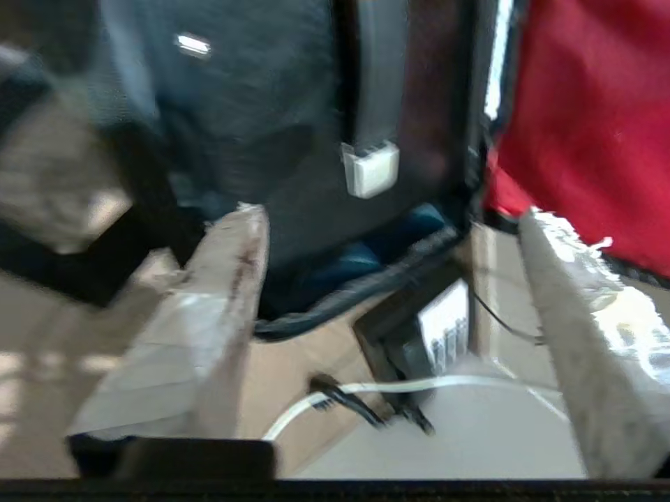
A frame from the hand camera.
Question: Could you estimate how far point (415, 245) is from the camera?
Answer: approx. 27.8 centimeters

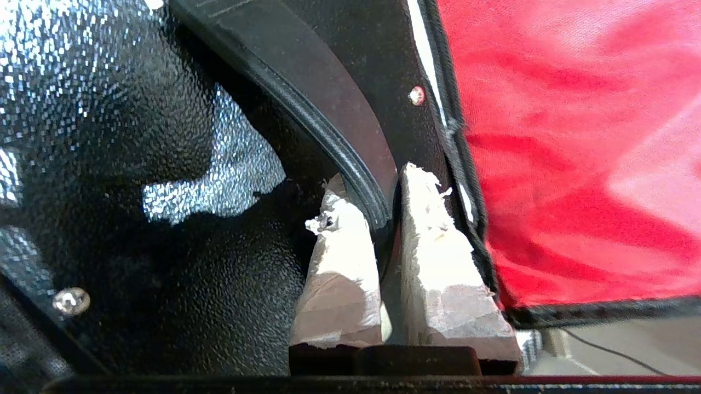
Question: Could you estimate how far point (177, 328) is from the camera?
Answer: approx. 11.1 centimeters

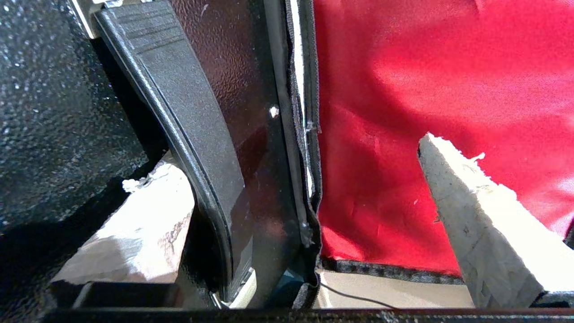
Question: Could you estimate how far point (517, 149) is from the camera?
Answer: approx. 19.9 centimeters

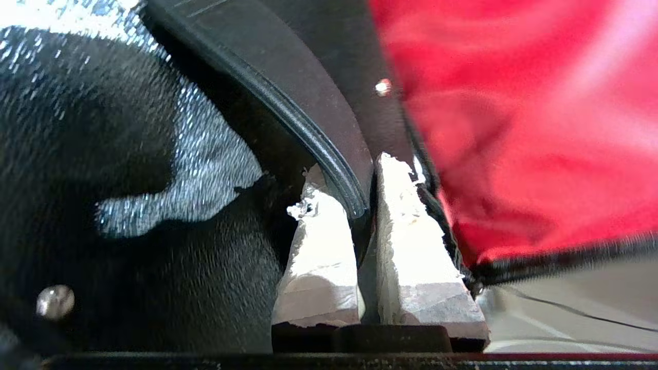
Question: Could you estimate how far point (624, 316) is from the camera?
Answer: approx. 37.5 centimeters

